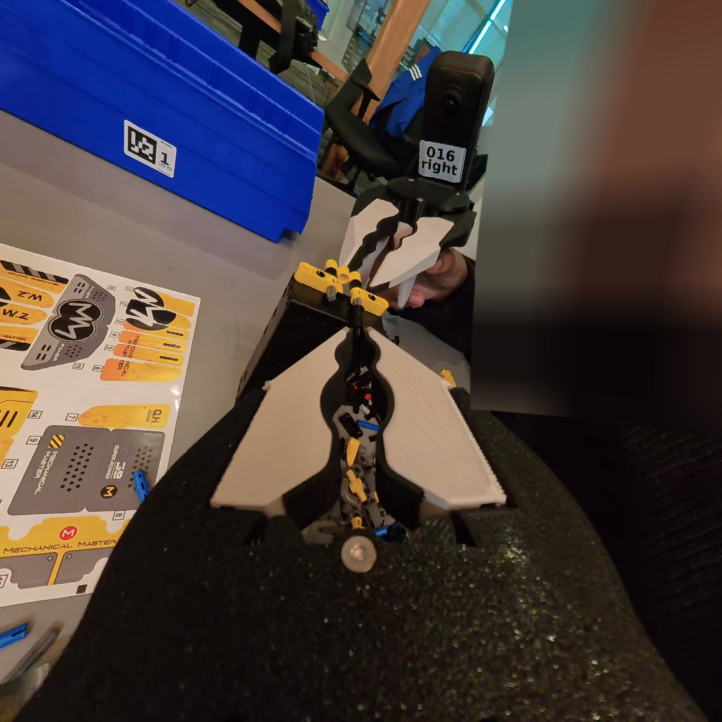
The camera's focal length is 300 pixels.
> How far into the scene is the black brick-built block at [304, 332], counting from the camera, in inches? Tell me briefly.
Close to 6.4 in.
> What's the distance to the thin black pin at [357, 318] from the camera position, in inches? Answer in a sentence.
The depth is 6.2 in.
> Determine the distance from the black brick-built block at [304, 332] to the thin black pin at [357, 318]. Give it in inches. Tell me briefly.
1.2 in
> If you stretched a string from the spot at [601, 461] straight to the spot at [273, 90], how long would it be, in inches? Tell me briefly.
Approximately 21.8 in.
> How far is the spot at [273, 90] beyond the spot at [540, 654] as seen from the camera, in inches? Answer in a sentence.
I'd say 13.9 in.
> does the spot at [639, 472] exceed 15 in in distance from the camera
no
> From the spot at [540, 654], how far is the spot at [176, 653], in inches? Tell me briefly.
2.0 in
